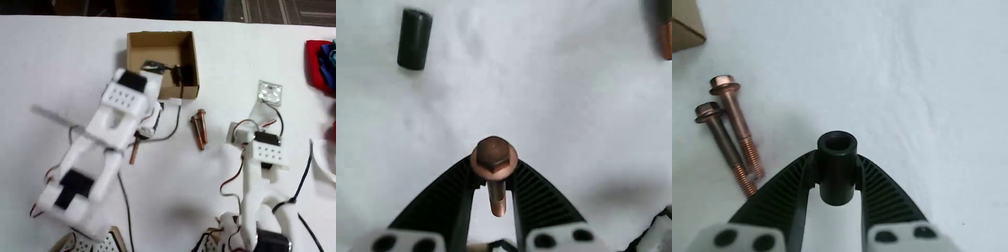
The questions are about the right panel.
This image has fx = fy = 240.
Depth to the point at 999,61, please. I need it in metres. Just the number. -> 0.161
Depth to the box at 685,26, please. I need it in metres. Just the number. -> 0.157
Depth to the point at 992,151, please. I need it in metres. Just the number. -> 0.159
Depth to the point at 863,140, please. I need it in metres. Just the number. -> 0.166
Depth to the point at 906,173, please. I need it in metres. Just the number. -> 0.164
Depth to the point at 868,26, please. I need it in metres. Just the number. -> 0.168
